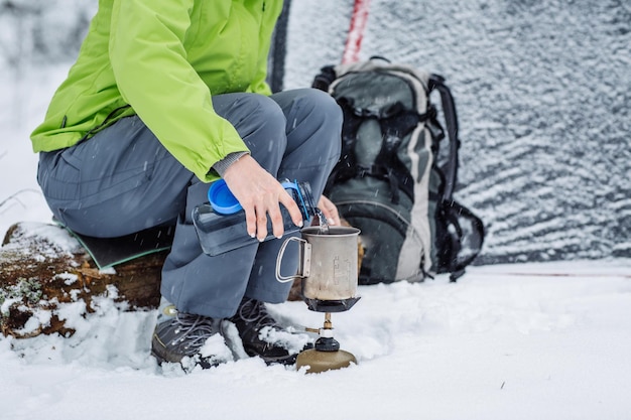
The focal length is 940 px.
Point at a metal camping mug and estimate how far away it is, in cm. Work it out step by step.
Pixel: (325, 262)
Endpoints: (320, 228), (331, 299)
Span in the image = √((331 - 320)² + (299 - 228)²) = 72 px
Real span ≈ 11.9 cm
Depth = focal length × real span / span in the image = 940 × 11.9 / 72 = 155.4 cm
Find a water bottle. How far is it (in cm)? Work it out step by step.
Pixel: (232, 218)
Endpoints: (196, 228), (312, 200)
Span in the image = √((312 - 196)² + (228 - 200)²) = 119 px
Real span ≈ 19.0 cm
Depth = focal length × real span / span in the image = 940 × 19.0 / 119 = 150.1 cm
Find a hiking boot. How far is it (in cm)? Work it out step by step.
Pixel: (266, 334)
Endpoints: (237, 310), (295, 357)
Span in the image = √((295 - 237)² + (357 - 310)²) = 75 px
Real span ≈ 13.5 cm
Depth = focal length × real span / span in the image = 940 × 13.5 / 75 = 169.2 cm
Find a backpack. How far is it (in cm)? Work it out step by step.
Pixel: (399, 172)
Endpoints: (371, 59), (425, 277)
Span in the image = √((425 - 371)² + (277 - 59)²) = 225 px
Real span ≈ 54.6 cm
Depth = focal length × real span / span in the image = 940 × 54.6 / 225 = 228.1 cm
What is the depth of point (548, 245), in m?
2.465
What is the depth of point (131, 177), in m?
1.657
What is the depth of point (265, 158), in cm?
162.1
